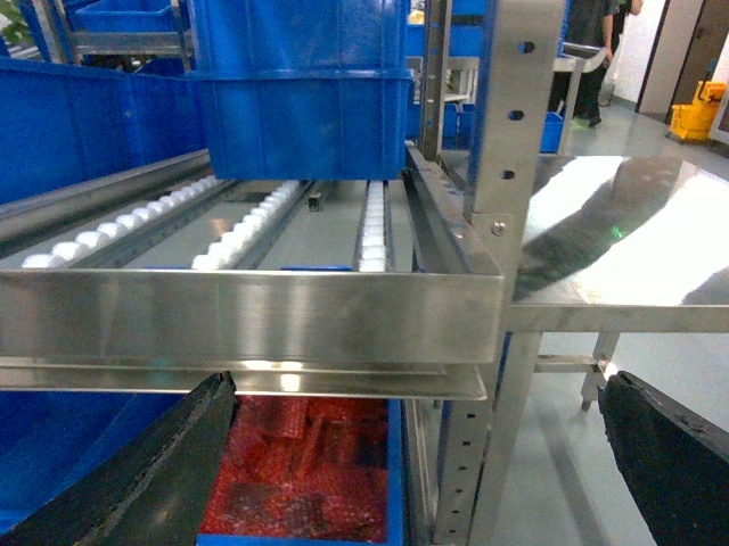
Could you check which is nearer to the camera, the spot at <330, 88> or the spot at <639, 179>?
A) the spot at <330, 88> B) the spot at <639, 179>
A)
camera to the spot at <316, 408> longer than camera to the steel table at pixel <639, 250>?
A) Yes B) No
A)
How far is the spot at <532, 171> from me, looking through this camera?
A) 15 inches B) 8 inches C) 28 inches D) 53 inches
A)
From the camera, how far is the spot at <326, 302>?
A) 1 inch B) 12 inches C) 5 inches D) 2 inches
B)
Estimate how far the spot at <295, 126> lies from the steel table at pixel <639, 250> in the physical scene.
A) 21 inches B) 47 inches
A)
